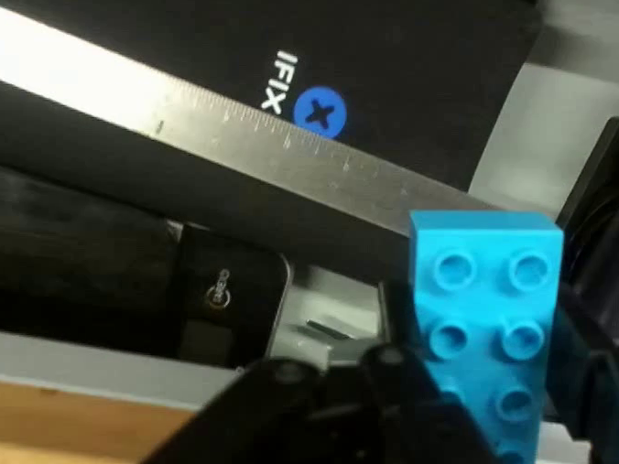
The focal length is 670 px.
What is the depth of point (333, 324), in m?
0.338
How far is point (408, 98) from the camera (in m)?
0.284
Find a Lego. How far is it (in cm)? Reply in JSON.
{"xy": [484, 253], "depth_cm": 14.9}
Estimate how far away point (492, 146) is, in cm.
31.0
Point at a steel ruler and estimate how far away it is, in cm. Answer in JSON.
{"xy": [313, 169], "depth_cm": 28.5}
